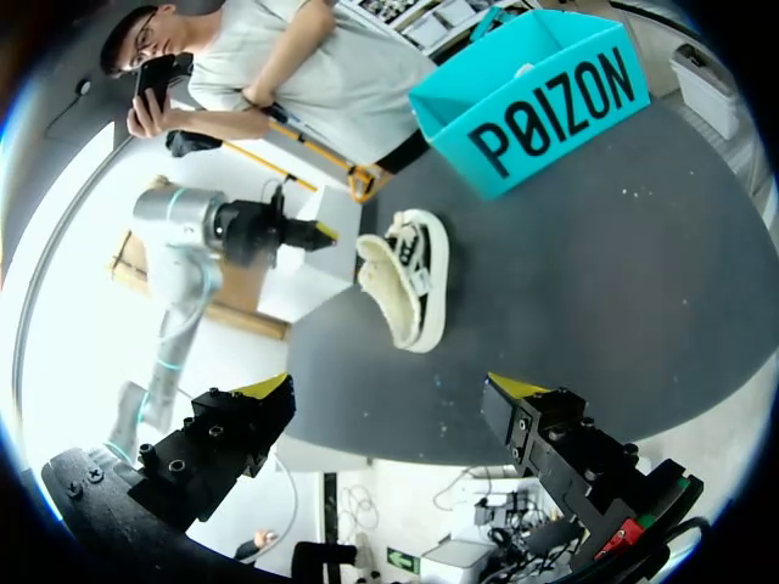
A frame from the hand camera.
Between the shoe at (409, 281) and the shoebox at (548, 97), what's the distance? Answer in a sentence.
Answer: That's roughly 33.8cm.
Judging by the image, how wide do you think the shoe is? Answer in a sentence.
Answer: I'd say 14.4cm.
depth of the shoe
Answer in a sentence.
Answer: I'd estimate 36.6cm.
